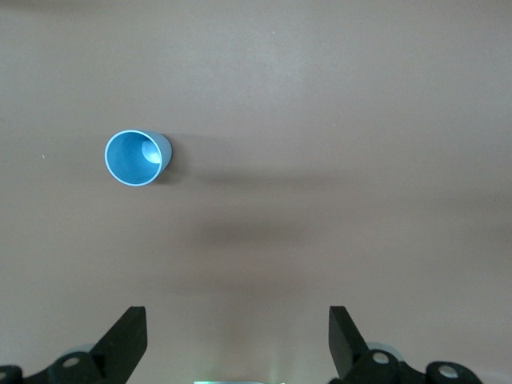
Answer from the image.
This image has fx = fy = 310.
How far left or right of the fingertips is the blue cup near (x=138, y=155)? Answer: left: 0.190 m
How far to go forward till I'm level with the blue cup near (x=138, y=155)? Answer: 0.357 m
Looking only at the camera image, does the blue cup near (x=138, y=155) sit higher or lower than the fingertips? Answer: higher
